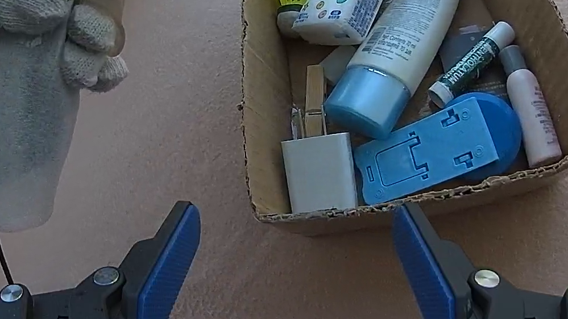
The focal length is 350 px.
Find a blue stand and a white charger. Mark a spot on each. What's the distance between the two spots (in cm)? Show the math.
Blue stand: at (441, 147), depth ≈ 17.3 cm
White charger: at (318, 173), depth ≈ 18.0 cm
Gap across the image ≈ 6.6 cm
Depth gap = 18.0 − 17.3 = 0.7 cm
Distance = √(gap across the image² + depth gap²) = √(6.6² + 0.7²) = 6.6 cm
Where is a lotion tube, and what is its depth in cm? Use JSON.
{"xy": [402, 40], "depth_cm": 19.5}
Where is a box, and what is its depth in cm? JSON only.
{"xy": [555, 40], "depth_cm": 14.4}
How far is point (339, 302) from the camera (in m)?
0.18
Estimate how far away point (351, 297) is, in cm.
18.0
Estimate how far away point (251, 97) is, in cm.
18.9
